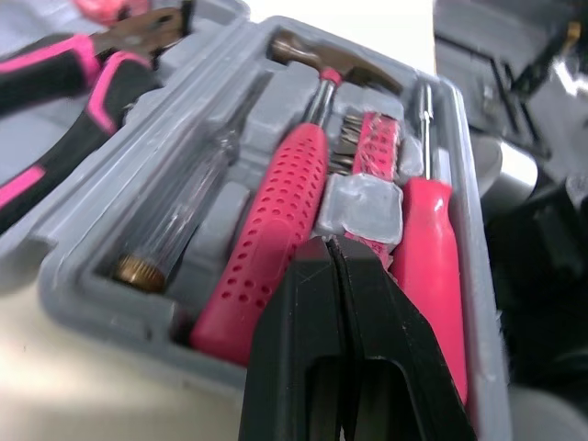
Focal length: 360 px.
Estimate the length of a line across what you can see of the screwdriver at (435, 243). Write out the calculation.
True size ≈ 2.0 cm
Edge pixels: (398, 246), (456, 242)
Size in pixels = √((456 - 398)² + (246 - 242)²) = 58 px
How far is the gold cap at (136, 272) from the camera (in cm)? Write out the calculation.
True size ≈ 1.3 cm
Edge pixels: (118, 264), (164, 285)
Size in pixels = √((164 - 118)² + (285 - 264)²) = 51 px
Distance from the camera = focal length × true size / size in pixels = 360 × 1.3 / 51 = 9.2 cm
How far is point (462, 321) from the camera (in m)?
0.104
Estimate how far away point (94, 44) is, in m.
0.138
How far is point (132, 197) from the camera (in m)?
0.099
